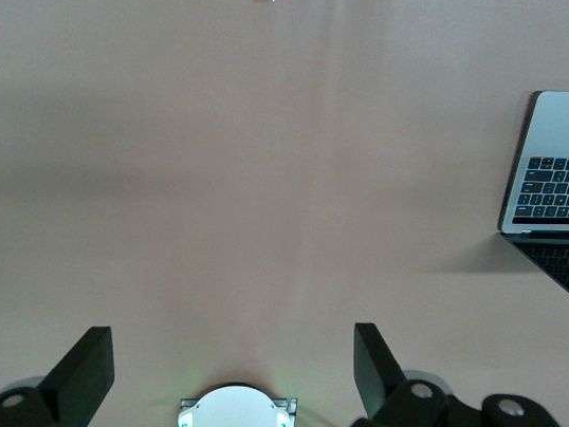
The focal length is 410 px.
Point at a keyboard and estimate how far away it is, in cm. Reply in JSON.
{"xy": [557, 195], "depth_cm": 59.3}
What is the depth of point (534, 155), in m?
0.57
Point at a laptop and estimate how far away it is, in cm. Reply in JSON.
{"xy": [548, 218], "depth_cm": 60.5}
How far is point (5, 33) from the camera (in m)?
0.47
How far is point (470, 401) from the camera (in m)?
0.73
